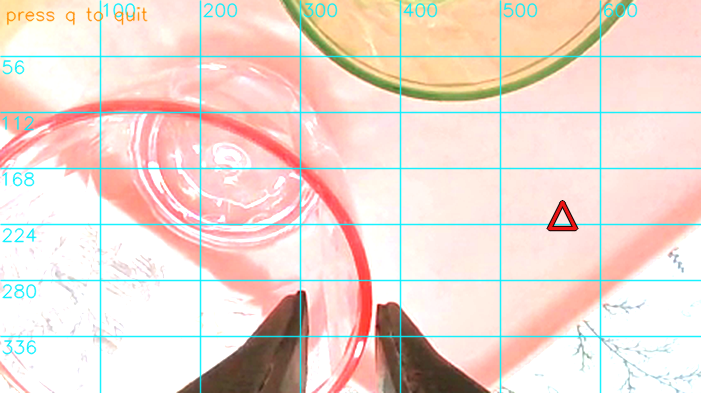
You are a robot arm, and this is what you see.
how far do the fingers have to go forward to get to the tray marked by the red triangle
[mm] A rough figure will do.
66 mm
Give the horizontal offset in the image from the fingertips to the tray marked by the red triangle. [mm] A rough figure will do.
75 mm right
